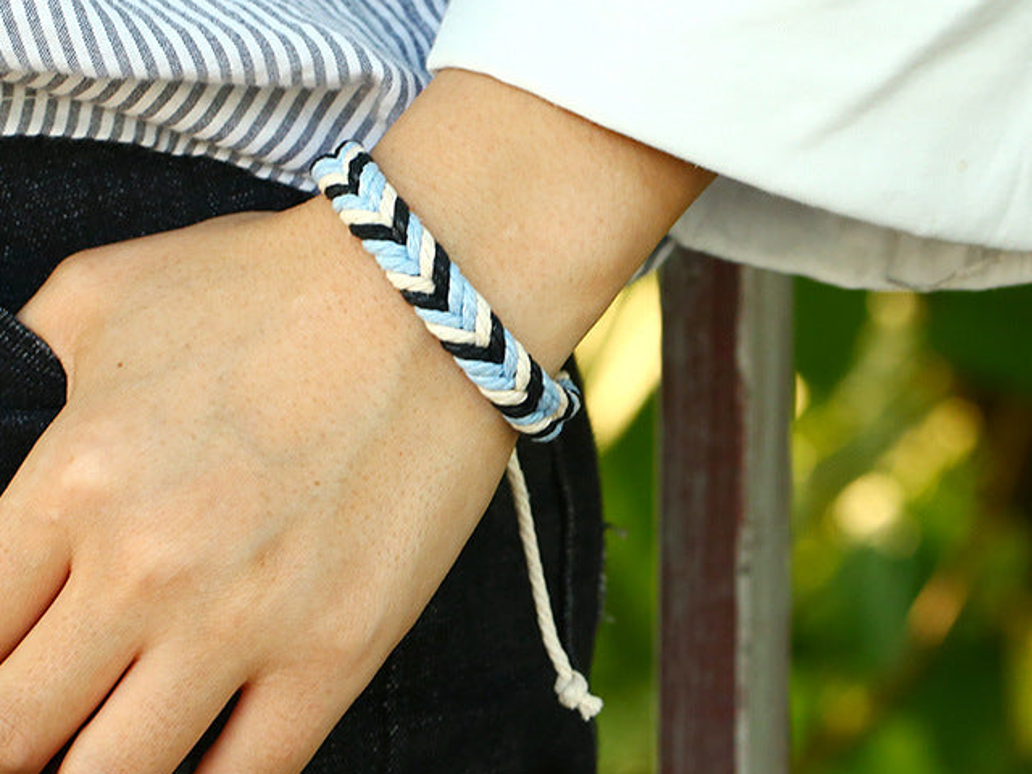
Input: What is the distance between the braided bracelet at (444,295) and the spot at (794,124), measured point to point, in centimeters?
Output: 7.2 cm
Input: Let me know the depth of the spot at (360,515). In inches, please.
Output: 15.9 in
